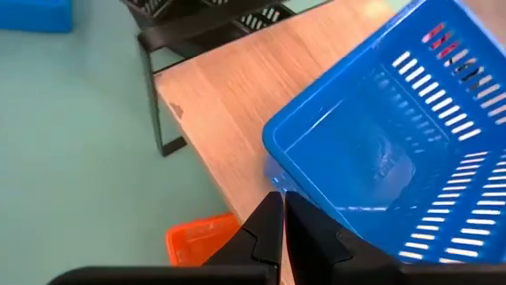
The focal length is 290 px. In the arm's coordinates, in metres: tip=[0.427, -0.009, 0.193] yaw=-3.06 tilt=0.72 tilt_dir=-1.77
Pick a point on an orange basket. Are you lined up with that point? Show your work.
Orange basket: at (193, 252)
Going straight down, the gripper lands at: (224, 240)
Offset right in the image ≈ -0.030 m
Offset up in the image ≈ -0.013 m
Image right, in the arm's axes = (cos(yaw), sin(yaw)) = (cos(-3.06), sin(-3.06)) = (-0.997, -0.082)
Image up, in the arm's axes = (-sin(yaw), cos(yaw)) = (0.082, -0.997)
Move = offset right × image right + offset up × image up = -0.030 × (-0.997, -0.082) + (-0.013) × (0.082, -0.997) = (0.029, 0.015) m
New position = tip + move = (0.427, -0.009) + (0.029, 0.015) = (0.456, 0.006) m
Length of the move = √(0.029² + 0.015²) = 0.033 m
Lined up (within 0.02 m)? 0.033 ≥ 0.02, so no
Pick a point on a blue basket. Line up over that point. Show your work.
Blue basket: at (407, 141)
Going straight down, the gripper lands at: (224, 240)
Offset right in the image ≈ 0.116 m
Offset up in the image ≈ 0.065 m
Image right, in the arm's axes = (cos(yaw), sin(yaw)) = (cos(-3.06), sin(-3.06)) = (-0.997, -0.082)
Image up, in the arm's axes = (-sin(yaw), cos(yaw)) = (0.082, -0.997)
Move = offset right × image right + offset up × image up = 0.116 × (-0.997, -0.082) + 0.065 × (0.082, -0.997) = (-0.110, -0.074) m
New position = tip + move = (0.427, -0.009) + (-0.110, -0.074) = (0.317, -0.083) m
Length of the move = √((-0.110)² + (-0.074)²) = 0.133 m
Lined up before the move (within 0.02 m)? 0.133 ≥ 0.02, so no
